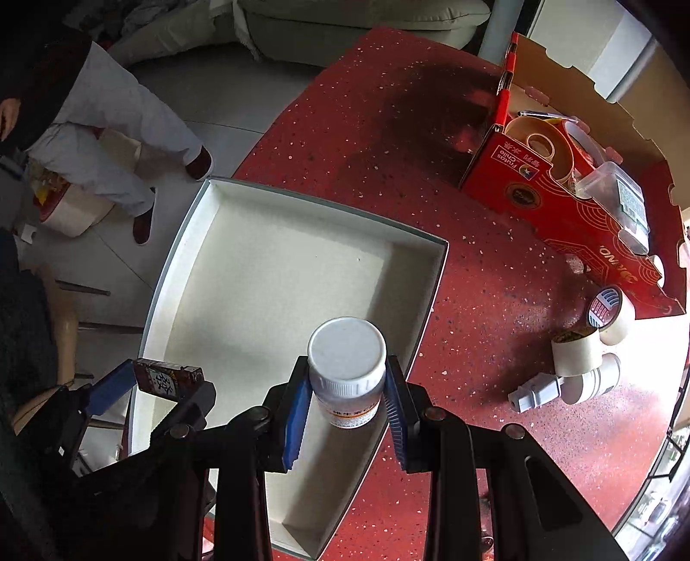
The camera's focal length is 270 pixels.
The white pill bottle at (347, 370) sits 9.2 cm from the camera.
Seen from the camera, of the spot at (225, 110) and the spot at (547, 375) the further one is the spot at (225, 110).
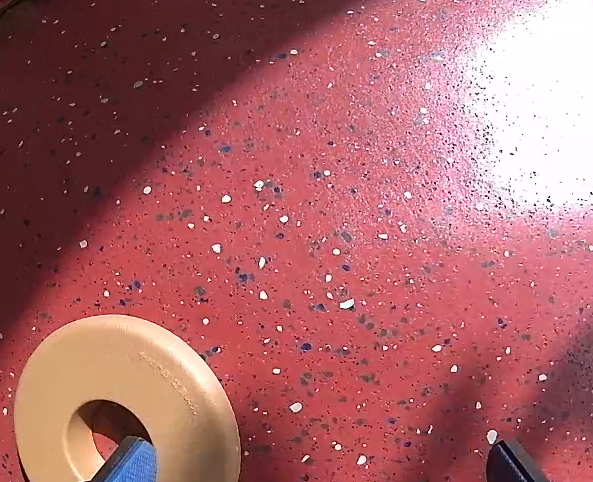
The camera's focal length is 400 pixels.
The spot at (11, 450) sits 11.6 cm from the camera.
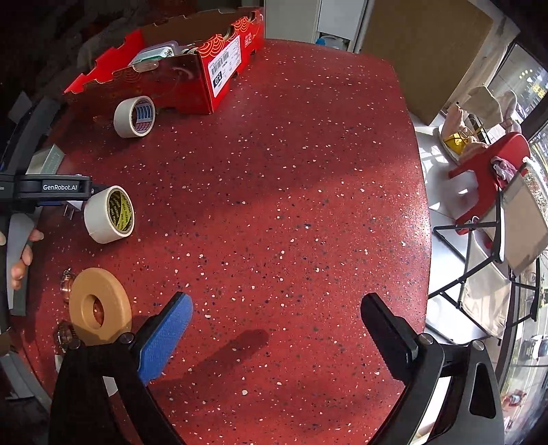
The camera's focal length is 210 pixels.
The spot at (374, 301) sits 9.2 cm from the camera.
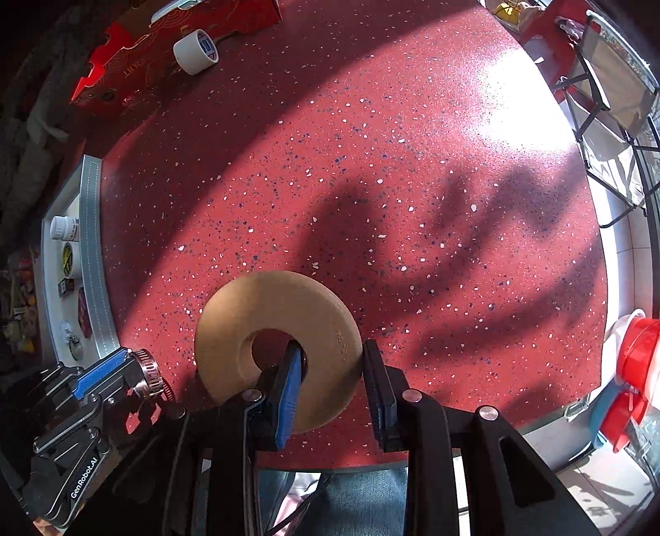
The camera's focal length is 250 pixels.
The spot at (235, 162) sits 18.3 cm from the camera.
